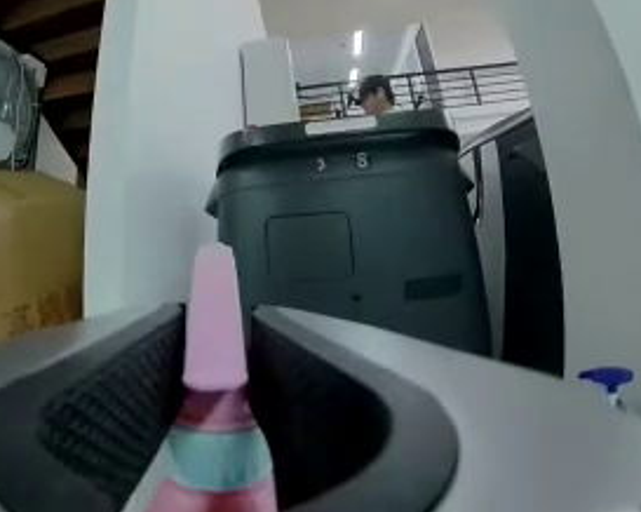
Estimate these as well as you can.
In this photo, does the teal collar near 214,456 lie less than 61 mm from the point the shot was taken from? nope
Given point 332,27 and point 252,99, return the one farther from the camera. point 332,27
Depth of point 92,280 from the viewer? 605 mm
